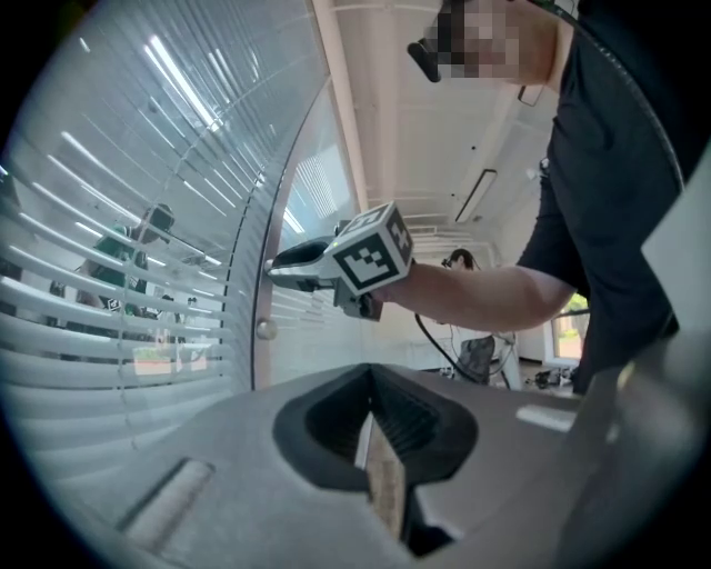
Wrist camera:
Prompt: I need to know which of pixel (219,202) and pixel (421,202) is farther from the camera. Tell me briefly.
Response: From the camera's viewpoint, the farther of pixel (219,202) and pixel (421,202) is pixel (421,202).

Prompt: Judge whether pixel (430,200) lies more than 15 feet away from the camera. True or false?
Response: false

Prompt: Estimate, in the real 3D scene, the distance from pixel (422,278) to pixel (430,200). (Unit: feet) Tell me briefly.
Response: Between pixel (422,278) and pixel (430,200), the distance is 11.1 feet.

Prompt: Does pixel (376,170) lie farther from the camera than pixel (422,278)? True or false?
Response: true

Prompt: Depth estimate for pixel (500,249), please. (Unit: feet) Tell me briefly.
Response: The camera is separated from pixel (500,249) by 10.5 feet.

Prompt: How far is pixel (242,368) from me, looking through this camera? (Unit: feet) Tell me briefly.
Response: Measured from the camera, pixel (242,368) is 0.6 feet away.

